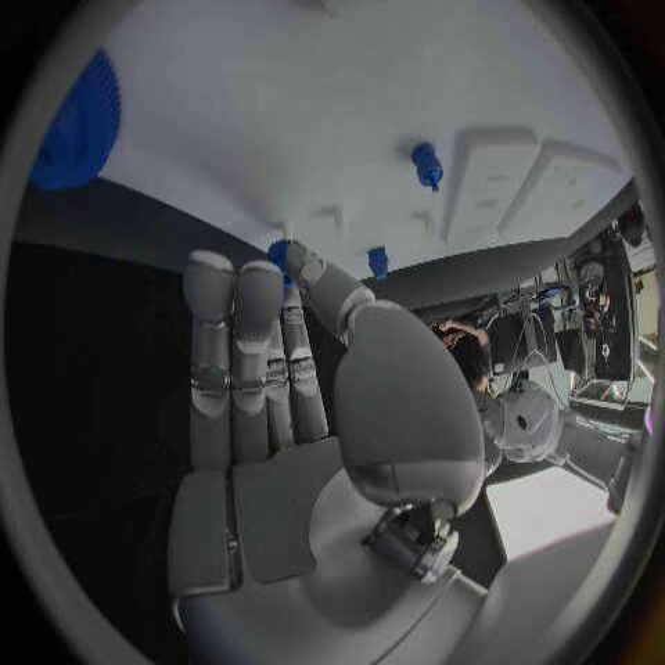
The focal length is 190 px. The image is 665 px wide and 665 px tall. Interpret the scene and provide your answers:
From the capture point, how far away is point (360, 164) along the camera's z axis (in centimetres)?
8.8

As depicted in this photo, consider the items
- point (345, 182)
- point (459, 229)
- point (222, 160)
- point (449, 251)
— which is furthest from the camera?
point (449, 251)

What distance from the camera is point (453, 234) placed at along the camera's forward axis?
0.146 meters

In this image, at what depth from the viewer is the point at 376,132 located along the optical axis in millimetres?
69

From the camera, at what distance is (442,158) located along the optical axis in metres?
0.079

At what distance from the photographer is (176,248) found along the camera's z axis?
0.430 ft

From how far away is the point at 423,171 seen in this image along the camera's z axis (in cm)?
7.6

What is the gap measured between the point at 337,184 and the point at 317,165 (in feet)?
0.061

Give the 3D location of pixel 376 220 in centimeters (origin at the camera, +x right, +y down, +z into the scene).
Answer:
(4.0, -7.2, 14.0)

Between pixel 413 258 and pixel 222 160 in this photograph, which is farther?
pixel 413 258

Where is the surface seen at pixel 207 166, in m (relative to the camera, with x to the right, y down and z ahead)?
(-0.062, -0.068, 0.071)

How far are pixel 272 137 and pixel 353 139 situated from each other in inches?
1.55

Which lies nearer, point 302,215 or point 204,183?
point 204,183

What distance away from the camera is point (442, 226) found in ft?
0.476

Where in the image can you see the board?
(320, 97)

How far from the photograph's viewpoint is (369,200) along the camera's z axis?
0.382 feet

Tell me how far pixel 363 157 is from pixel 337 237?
0.077 m

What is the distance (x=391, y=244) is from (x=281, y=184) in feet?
0.409
